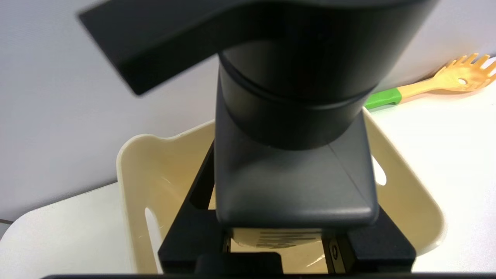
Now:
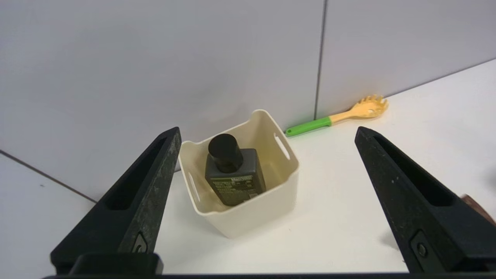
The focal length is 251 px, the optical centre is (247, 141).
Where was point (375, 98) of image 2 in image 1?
[473, 59]
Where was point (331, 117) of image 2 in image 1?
[401, 90]
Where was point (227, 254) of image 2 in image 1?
out of view
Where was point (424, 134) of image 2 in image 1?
out of view
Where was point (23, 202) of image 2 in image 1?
out of view
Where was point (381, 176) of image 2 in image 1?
on the gripper
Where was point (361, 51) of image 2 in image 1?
out of view
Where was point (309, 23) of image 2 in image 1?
out of view
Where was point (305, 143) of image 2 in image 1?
hidden
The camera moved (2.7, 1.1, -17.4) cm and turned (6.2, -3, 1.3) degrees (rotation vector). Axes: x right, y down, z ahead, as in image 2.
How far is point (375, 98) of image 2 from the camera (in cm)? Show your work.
Same point in image 1: (473, 59)
Lens distortion: small
Corrected for the turn = (473, 59) rotated by (-6.2, 3, -1.3) degrees = (489, 80)
Shift in x = 489 - 375 = 114 px
Pixels from centre = 489 - 247 = 242 px
Depth = (focal length * move right - pixels from centre * move ahead) / shift = (251 * 2.7 - 242 * (-17.4)) / 114 = (677.7 - (-4210.8)) / 114 = 4888.5 / 114 = 42.9 cm
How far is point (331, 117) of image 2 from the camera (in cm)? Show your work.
Same point in image 1: (401, 90)
Lens distortion: small
Corrected for the turn = (401, 90) rotated by (-6.2, 3, -1.3) degrees = (416, 113)
Shift in x = 416 - 331 = 85 px
Pixels from centre = 416 - 247 = 169 px
Depth = (focal length * move right - pixels from centre * move ahead) / shift = (251 * 2.7 - 169 * (-17.4)) / 85 = (677.7 - (-2940.6)) / 85 = 3618.3 / 85 = 42.6 cm
